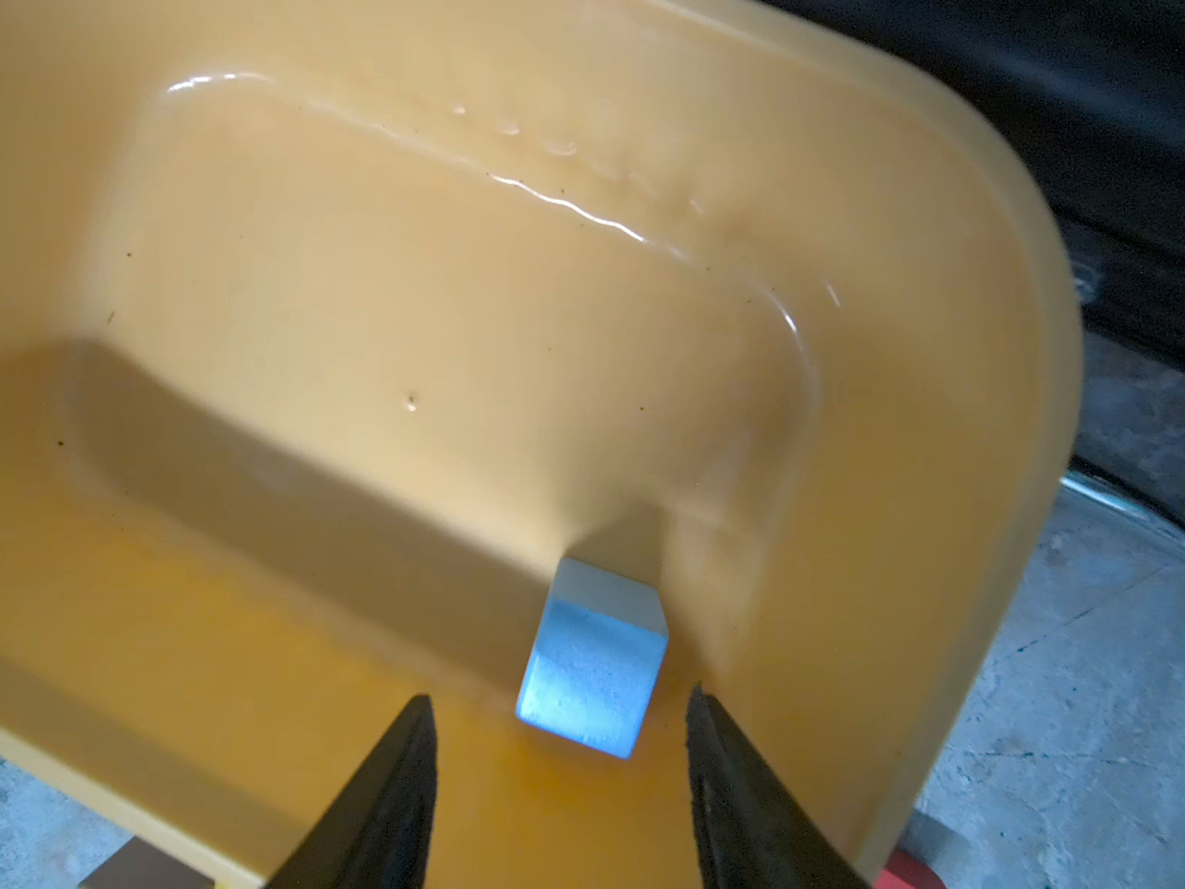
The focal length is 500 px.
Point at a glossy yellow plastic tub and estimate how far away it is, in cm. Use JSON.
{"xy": [324, 310], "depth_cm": 14.9}
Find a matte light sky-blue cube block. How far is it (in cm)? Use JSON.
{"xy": [600, 646], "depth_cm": 11.5}
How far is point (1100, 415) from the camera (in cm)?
13.1
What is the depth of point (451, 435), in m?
0.147
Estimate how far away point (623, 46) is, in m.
0.089
